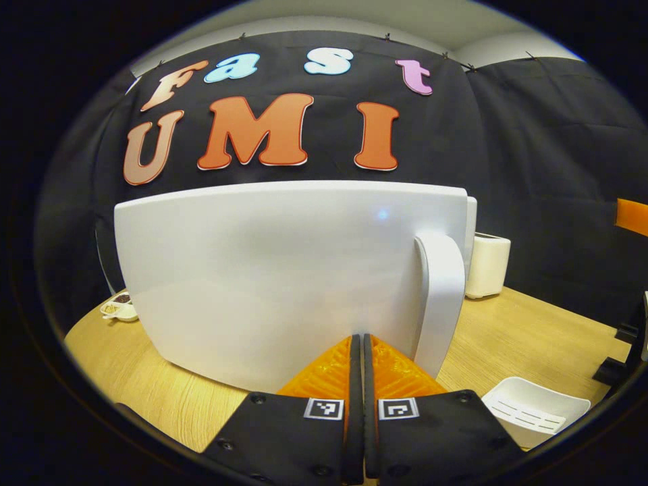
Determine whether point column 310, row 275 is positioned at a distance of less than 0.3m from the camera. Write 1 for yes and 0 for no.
1
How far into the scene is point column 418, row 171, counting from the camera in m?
Point column 418, row 171 sits about 0.626m away.
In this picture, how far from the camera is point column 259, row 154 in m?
The camera is 0.629m from point column 259, row 154.
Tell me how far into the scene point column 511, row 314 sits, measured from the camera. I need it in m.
Somewhere near 0.315m.
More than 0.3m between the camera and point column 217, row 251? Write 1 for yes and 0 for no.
0
